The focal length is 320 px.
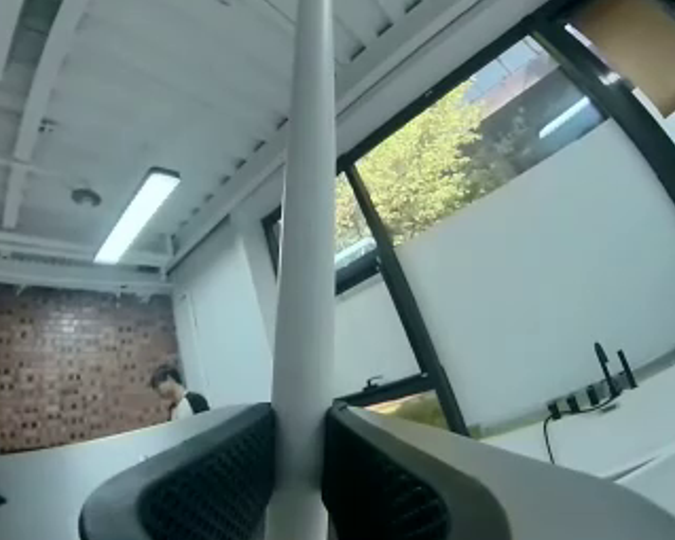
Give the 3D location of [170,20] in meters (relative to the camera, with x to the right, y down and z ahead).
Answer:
(-1.184, -1.785, 1.686)

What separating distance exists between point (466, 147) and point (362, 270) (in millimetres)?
1502

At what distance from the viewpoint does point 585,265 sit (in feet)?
6.929

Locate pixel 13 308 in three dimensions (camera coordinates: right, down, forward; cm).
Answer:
(-398.6, 62.7, 286.2)

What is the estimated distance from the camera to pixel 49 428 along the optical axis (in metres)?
2.754

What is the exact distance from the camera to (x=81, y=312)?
350.8 cm

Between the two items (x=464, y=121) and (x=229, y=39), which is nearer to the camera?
(x=229, y=39)

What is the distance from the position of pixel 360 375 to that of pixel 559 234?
212.4cm

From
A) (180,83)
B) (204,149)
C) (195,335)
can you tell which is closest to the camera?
(180,83)

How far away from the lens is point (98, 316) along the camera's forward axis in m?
3.653

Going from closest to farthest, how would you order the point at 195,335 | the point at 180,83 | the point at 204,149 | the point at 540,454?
the point at 540,454
the point at 180,83
the point at 204,149
the point at 195,335

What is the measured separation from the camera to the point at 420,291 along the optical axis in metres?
2.823

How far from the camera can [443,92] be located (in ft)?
9.062

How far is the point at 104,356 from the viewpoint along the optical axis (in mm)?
3535

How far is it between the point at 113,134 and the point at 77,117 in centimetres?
37.2

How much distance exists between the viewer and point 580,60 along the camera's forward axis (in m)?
2.059

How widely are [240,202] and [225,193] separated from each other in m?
0.217

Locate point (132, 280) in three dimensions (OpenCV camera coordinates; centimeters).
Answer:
(-286.2, 21.4, 396.7)

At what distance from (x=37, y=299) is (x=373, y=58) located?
4853 millimetres

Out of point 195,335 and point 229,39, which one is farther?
point 195,335

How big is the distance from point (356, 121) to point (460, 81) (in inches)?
42.94

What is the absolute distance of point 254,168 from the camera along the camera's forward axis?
3.284 meters

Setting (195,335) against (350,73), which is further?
(195,335)
